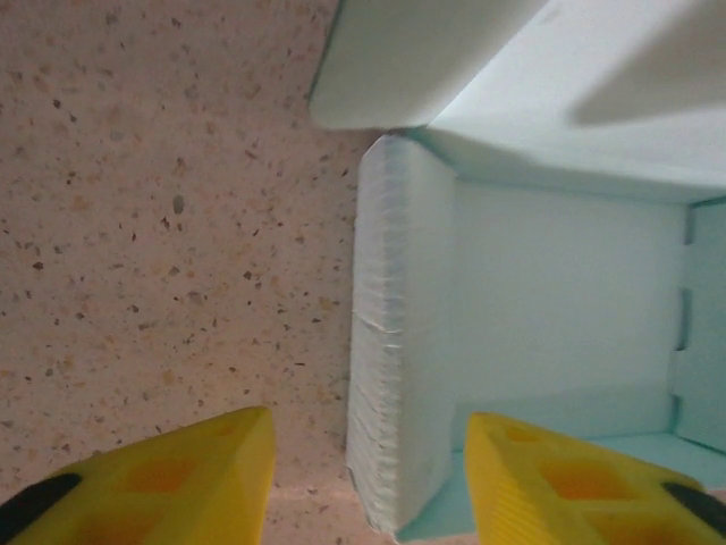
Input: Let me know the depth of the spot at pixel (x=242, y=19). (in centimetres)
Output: 13.5 centimetres
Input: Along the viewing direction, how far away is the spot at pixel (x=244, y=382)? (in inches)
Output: 5.5 inches
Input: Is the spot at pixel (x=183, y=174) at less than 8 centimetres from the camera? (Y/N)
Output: N
